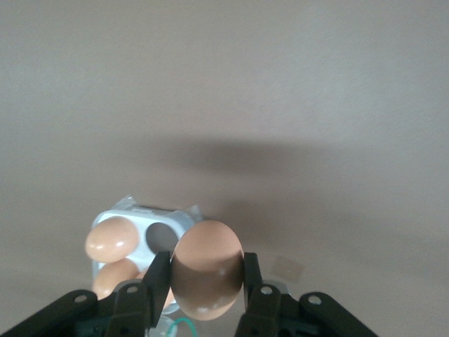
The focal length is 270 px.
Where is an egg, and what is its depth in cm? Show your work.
Position in the image: (208, 254)
Edge pixels: (207, 220), (207, 319)
Size in the image = 319 − 220 = 99 px
Actual size ≈ 5.5 cm
Distance from the camera = focal length × actual size ÷ size in the image = 270 × 5.5 ÷ 99 = 15.0 cm
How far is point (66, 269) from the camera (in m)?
0.338
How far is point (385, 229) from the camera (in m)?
0.252
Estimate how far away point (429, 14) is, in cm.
21.8
